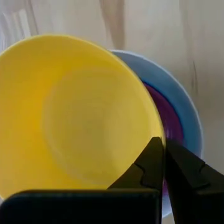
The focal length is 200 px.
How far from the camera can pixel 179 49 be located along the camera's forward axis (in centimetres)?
20.8

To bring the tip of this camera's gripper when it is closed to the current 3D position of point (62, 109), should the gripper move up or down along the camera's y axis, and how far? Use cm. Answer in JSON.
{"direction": "up", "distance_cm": 2.2}

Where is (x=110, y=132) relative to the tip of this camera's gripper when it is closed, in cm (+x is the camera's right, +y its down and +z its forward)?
(-2.8, -0.6, 4.1)

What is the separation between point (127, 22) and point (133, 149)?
5.85 inches

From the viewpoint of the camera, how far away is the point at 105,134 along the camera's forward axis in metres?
0.149

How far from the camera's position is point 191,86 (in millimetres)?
209

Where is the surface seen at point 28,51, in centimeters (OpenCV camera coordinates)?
(-4.9, -3.6, 12.9)

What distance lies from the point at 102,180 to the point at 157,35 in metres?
0.158

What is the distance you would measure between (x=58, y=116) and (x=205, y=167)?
11.9 cm

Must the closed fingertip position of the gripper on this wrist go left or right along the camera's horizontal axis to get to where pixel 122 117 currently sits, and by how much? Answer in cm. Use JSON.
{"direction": "left", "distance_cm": 1.9}

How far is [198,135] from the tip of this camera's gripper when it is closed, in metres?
0.070

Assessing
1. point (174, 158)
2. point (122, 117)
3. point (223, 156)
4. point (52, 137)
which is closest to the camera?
point (174, 158)

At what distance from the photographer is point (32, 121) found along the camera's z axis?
16.0cm

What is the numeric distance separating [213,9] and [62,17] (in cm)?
17.0

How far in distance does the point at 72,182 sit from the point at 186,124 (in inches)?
3.97

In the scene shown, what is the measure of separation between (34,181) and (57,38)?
0.325 feet

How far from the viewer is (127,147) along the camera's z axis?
0.477ft

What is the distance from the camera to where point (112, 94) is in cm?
14.2

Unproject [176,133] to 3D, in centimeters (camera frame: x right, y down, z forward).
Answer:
(5.3, 1.8, 16.0)

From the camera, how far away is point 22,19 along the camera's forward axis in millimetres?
267

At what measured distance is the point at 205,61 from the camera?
20.1 centimetres

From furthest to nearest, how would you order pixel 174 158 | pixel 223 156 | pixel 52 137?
pixel 223 156
pixel 52 137
pixel 174 158

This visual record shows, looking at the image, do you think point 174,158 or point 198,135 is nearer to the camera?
point 174,158

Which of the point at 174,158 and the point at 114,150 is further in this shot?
the point at 114,150

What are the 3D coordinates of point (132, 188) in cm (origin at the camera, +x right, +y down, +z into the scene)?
(0.6, 2.2, 5.7)

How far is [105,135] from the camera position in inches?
5.89

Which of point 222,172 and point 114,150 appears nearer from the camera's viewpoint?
point 114,150
